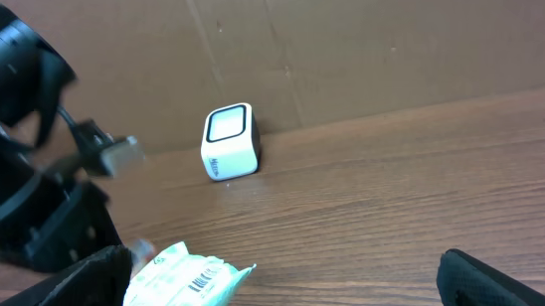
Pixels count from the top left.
<question>What depth does the camera see the spot at x=315, y=6 at? No need to be exact.</question>
<answer>about 53 cm</answer>
<question>Is distance camera to the spot at x=389, y=6 smaller than 100 cm? Return a boolean.</question>
<answer>true</answer>
<question>The spot at x=129, y=101 is how far from the camera? No need to be exact.</question>
<answer>about 73 cm</answer>
<question>How far off is the spot at x=471, y=40 from whoever took this picture? No need to be exact.</question>
<answer>about 50 cm</answer>
<question>The spot at x=280, y=217 closer than the spot at x=224, y=80? Return a boolean.</question>
<answer>true</answer>
<question>Between the spot at x=347, y=225 and the spot at x=389, y=6, how far is it? No need to be exact.</question>
<answer>about 36 cm</answer>
<question>How far into the scene is the spot at x=347, y=225, counting from the camera? No need to be exact.</question>
<answer>about 37 cm</answer>
